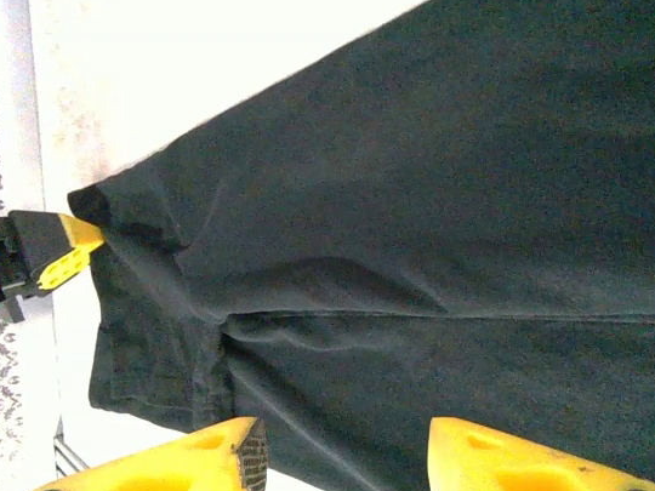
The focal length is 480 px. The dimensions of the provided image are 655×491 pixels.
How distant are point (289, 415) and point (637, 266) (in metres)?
0.198

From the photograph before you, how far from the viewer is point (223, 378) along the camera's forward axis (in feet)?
1.061

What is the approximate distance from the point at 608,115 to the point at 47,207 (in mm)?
647

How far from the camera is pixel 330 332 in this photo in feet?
0.845

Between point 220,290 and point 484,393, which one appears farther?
point 220,290

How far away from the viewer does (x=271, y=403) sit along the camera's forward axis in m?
0.287

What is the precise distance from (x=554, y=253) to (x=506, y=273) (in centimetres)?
2.1

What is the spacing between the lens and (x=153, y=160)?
393 mm

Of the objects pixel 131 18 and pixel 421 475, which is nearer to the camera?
pixel 421 475

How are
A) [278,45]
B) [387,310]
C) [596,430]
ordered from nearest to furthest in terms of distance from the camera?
1. [596,430]
2. [387,310]
3. [278,45]

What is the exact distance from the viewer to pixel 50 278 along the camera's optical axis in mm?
394

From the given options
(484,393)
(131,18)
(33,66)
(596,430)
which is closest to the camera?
(596,430)

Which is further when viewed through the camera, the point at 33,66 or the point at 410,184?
the point at 33,66

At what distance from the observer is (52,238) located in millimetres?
389

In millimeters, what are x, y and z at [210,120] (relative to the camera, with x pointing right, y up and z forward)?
(-80, 86, 333)

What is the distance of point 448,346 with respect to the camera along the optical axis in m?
0.208

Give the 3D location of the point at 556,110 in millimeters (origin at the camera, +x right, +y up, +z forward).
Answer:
(83, 49, 171)

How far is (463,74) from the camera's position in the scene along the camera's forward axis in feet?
0.644

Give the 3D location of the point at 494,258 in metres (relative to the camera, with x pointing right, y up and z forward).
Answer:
(0.068, -0.005, 0.191)

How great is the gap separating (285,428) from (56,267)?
9.42 inches

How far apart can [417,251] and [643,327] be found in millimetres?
93

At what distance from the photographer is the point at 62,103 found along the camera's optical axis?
553mm
